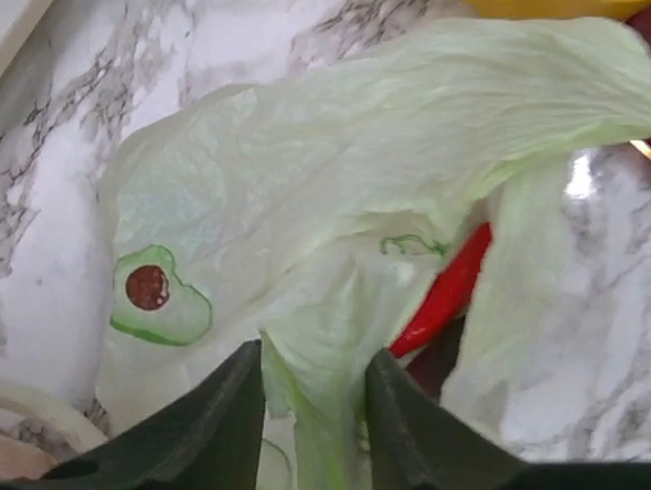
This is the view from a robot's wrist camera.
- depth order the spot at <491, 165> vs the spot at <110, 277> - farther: The spot at <110, 277>
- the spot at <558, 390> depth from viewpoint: 38.2 cm
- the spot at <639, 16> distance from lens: 38.6 cm
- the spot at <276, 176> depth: 27.0 cm
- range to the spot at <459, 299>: 35.9 cm
